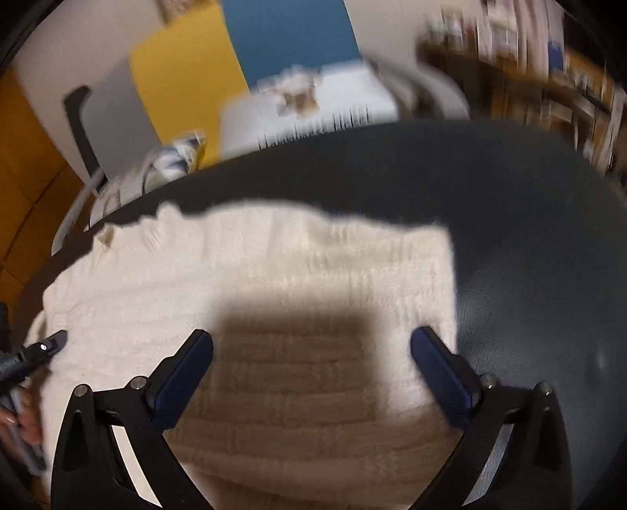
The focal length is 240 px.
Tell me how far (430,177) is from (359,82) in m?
0.597

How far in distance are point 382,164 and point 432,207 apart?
5.7cm

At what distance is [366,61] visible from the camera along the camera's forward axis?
23.04 inches

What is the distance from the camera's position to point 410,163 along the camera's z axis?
175 millimetres

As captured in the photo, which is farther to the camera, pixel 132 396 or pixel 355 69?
pixel 355 69

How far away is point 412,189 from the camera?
16.2 centimetres

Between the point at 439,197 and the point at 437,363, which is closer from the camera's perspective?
the point at 437,363

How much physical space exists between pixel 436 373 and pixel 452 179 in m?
0.152

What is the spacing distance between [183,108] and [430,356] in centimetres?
99.4

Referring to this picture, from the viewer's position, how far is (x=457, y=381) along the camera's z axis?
64mm

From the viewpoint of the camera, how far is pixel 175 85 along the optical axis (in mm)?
600

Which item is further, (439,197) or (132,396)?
(439,197)

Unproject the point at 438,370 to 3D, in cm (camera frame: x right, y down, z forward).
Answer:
(4.9, 4.2, 7.6)

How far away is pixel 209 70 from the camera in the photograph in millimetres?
588

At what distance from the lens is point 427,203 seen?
15.4cm

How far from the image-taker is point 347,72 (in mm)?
571

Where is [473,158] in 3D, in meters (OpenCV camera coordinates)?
(0.150, -0.094, 0.168)

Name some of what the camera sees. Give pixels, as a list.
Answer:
- sweater (274, 267)
